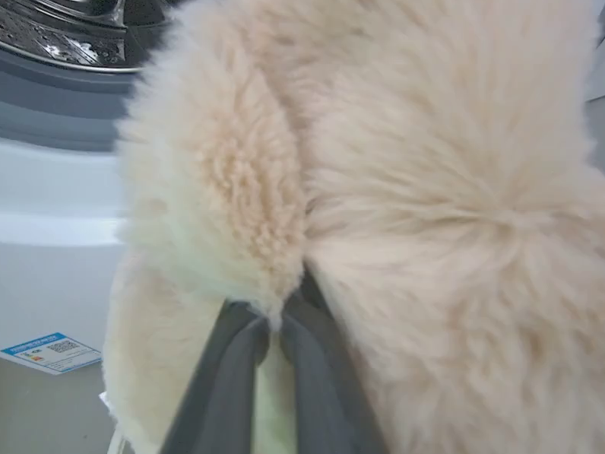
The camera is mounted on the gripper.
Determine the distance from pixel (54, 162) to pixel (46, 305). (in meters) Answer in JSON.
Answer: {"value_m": 0.166}
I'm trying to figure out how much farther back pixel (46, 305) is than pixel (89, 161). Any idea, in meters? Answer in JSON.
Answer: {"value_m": 0.081}
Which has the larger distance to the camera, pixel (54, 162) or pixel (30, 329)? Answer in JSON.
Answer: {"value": "pixel (30, 329)"}
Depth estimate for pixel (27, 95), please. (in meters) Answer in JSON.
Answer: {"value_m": 0.229}
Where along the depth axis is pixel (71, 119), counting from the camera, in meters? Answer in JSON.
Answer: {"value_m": 0.230}
